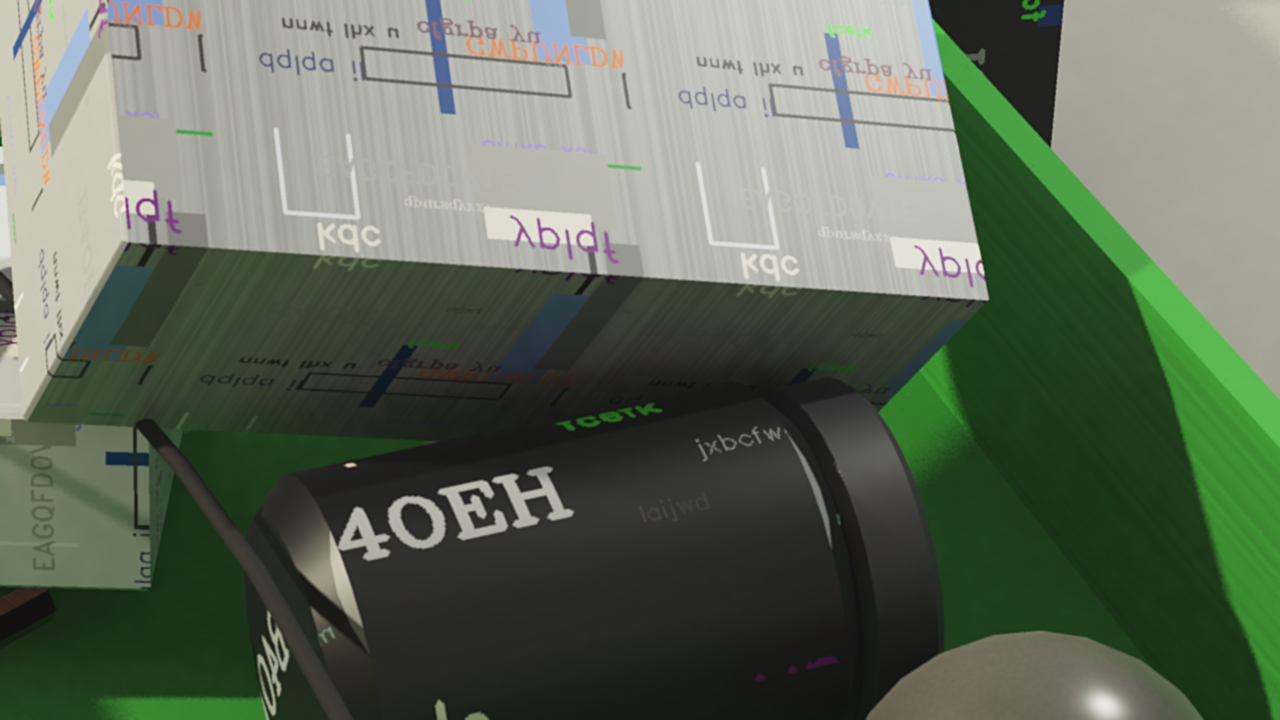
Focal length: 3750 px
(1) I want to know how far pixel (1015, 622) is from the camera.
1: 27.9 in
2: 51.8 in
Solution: 1
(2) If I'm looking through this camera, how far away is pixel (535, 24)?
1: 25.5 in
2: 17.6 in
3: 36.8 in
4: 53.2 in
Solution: 1
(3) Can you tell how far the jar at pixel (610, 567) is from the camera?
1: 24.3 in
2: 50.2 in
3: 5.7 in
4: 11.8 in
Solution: 1
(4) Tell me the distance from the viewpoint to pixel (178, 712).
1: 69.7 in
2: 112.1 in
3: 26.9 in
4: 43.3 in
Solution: 3
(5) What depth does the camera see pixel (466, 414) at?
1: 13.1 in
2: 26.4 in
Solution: 2
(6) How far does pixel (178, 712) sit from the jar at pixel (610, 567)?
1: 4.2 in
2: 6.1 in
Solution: 1
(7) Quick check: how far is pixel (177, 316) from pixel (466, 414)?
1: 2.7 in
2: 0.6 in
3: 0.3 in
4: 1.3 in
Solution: 1
